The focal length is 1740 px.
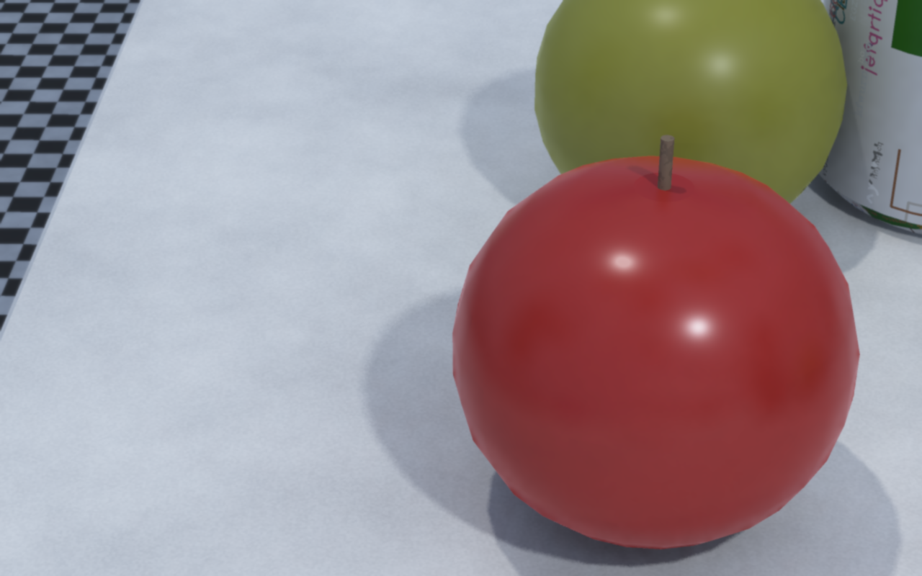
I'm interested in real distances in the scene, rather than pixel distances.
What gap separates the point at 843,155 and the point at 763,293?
15.6 cm

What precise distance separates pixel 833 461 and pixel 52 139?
181.0cm

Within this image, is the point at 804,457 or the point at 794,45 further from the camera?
the point at 794,45

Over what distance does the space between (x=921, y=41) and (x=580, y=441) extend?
0.168m

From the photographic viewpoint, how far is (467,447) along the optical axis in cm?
37.6

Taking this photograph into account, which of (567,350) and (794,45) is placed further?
(794,45)

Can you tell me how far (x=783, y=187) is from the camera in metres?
0.423

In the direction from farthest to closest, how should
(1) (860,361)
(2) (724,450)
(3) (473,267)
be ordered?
(1) (860,361) → (3) (473,267) → (2) (724,450)

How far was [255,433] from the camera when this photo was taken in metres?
0.381

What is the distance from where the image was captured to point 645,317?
30.5 cm

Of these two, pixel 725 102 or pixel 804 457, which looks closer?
pixel 804 457

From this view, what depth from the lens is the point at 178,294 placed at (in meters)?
0.429

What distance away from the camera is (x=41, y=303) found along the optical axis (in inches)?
16.75

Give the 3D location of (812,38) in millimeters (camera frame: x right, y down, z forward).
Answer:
(84, -60, 416)

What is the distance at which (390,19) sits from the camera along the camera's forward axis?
22.53 inches

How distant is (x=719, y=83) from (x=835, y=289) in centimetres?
9.5

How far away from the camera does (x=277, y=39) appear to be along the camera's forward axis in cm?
55.8

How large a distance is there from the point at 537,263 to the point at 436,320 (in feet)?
0.341

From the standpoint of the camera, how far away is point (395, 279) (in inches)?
17.11

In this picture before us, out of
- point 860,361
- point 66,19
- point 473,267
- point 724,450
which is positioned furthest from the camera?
point 66,19

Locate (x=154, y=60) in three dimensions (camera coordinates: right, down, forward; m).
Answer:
(-0.096, -0.071, 0.545)

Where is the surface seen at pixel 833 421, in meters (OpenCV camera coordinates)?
(0.069, 0.025, 0.323)

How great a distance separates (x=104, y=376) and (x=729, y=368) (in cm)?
16.0
